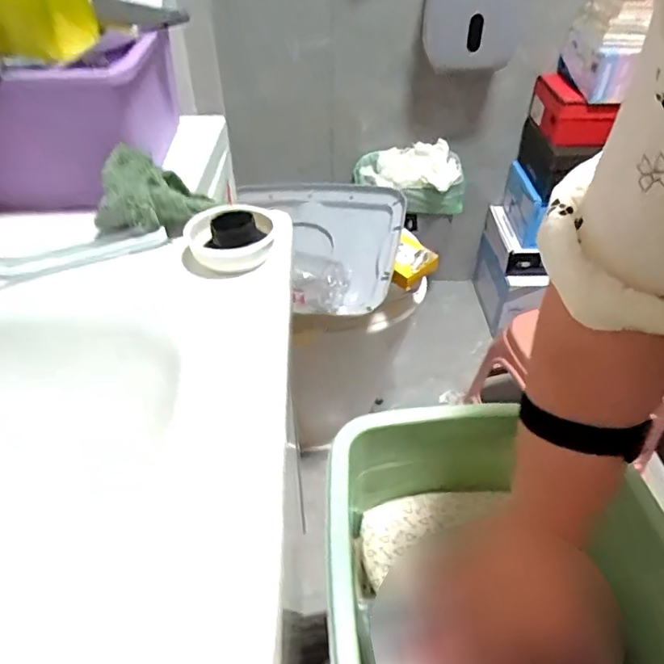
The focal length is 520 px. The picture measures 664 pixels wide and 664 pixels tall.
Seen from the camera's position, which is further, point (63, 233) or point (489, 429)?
point (489, 429)

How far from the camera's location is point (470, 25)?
1155 mm

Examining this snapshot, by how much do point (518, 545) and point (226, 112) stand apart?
131.7 centimetres

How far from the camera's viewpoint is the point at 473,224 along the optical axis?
1.705m

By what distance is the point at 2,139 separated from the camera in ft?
1.334

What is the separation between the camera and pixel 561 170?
1.371 m

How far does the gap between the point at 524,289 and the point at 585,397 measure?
1145 millimetres

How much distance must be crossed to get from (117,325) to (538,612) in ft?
1.227

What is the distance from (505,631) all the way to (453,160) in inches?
49.28

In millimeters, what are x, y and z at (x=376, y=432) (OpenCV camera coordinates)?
(42, 94, 479)

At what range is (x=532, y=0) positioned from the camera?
3.895ft

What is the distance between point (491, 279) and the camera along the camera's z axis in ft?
5.371

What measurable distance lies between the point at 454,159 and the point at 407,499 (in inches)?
43.07

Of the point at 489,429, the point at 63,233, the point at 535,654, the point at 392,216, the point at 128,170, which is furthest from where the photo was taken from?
the point at 392,216

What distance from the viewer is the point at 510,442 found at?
51.3cm

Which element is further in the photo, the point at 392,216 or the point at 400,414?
the point at 392,216

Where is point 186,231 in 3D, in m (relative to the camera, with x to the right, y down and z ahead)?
(-0.115, -0.080, 0.408)

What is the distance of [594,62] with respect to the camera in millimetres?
1162

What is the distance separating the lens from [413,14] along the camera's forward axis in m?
1.444

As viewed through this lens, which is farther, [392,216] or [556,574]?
[392,216]

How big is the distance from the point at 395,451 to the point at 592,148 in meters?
1.222

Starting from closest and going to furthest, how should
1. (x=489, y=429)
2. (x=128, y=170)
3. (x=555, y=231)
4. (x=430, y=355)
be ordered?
(x=555, y=231) → (x=128, y=170) → (x=489, y=429) → (x=430, y=355)

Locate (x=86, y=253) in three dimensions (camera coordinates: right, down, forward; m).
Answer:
(-0.188, -0.060, 0.395)
